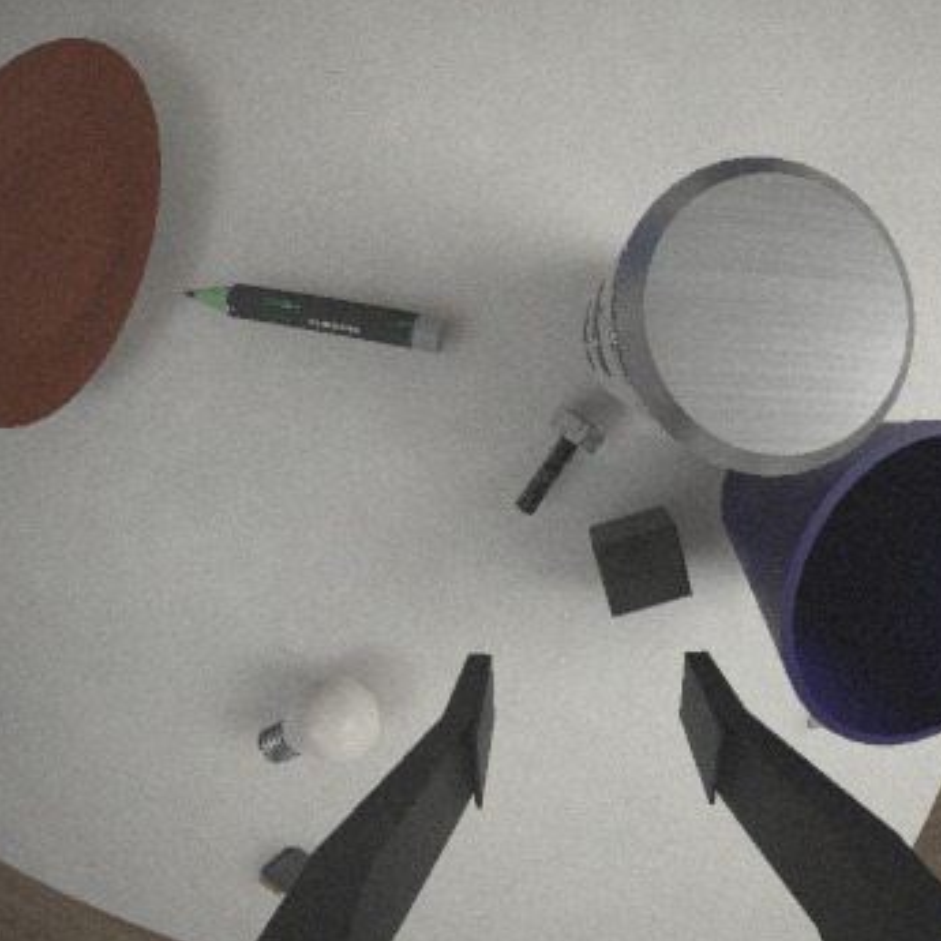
Taken left-right from the claw, the marker seen at (328, 315) is located 3.4 inches to the left.
Measured from the fingertips in the gripper frame, point (432, 301) lies 2.1 inches to the left, 4.0 inches up and 3.4 inches forward.
To be in line with the cup seen at (901, 574), the fingertips should slide 4.3 inches to the right.
